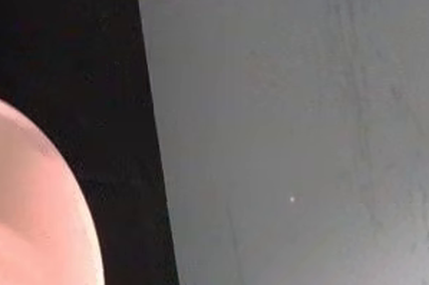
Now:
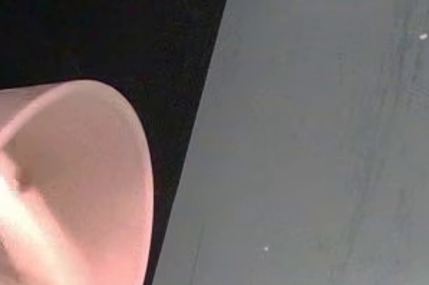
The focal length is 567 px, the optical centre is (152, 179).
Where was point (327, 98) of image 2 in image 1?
[287, 37]
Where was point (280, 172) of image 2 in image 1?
[274, 123]
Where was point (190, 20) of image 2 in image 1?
[101, 21]
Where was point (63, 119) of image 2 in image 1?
out of view
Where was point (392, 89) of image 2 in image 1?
[342, 1]
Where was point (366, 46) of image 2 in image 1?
out of view
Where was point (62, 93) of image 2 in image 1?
out of view
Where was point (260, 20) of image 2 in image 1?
out of view
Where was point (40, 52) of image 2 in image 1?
out of view
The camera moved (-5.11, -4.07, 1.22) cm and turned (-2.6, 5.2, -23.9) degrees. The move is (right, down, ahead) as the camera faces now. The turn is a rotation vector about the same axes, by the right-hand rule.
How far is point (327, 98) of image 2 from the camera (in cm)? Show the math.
Same point in image 1: (287, 37)
Lens distortion: small
With the camera's turn undone = (287, 37) rotated by (2.6, -5.2, 23.9) degrees = (286, 69)
Parallax in x = 286 - 327 = -41 px
Pixels from centre = 286 - 152 = 134 px
Depth = (focal length * move right - pixels from centre * move ahead) / parallax = (567 * (-5.11) - 134 * 1.22) / (-41) = (-2897.37 - 163.48) / (-41) = -3060.85 / (-41) = 74.7 cm
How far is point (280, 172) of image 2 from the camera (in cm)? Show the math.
Same point in image 1: (274, 123)
Lens distortion: small
With the camera's turn undone = (274, 123) rotated by (2.6, -5.2, 23.9) degrees = (240, 142)
Parallax in x = 240 - 280 = -40 px
Pixels from centre = 240 - 152 = 88 px
Depth = (focal length * move right - pixels from centre * move ahead) / parallax = (567 * (-5.11) - 88 * 1.22) / (-40) = (-2897.37 - 107.36) / (-40) = -3004.73 / (-40) = 75.1 cm
